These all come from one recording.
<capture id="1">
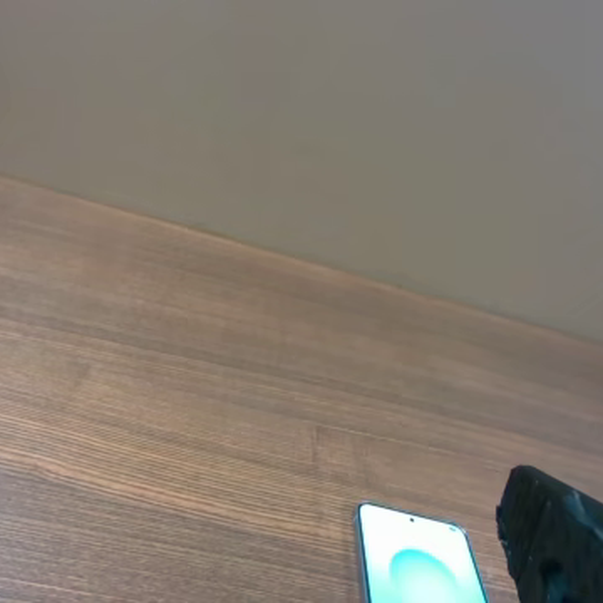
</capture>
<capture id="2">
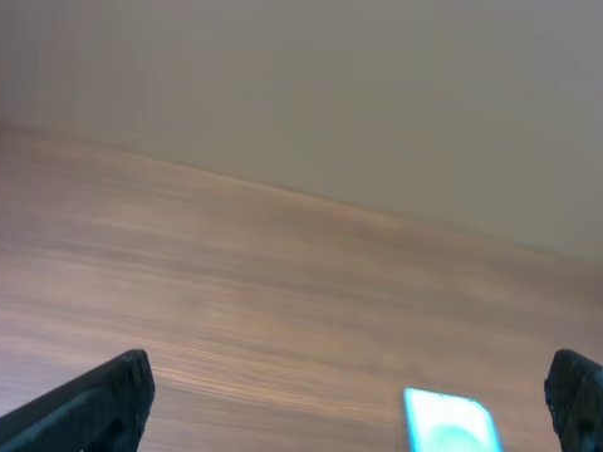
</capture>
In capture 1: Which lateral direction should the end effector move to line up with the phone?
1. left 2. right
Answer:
2. right
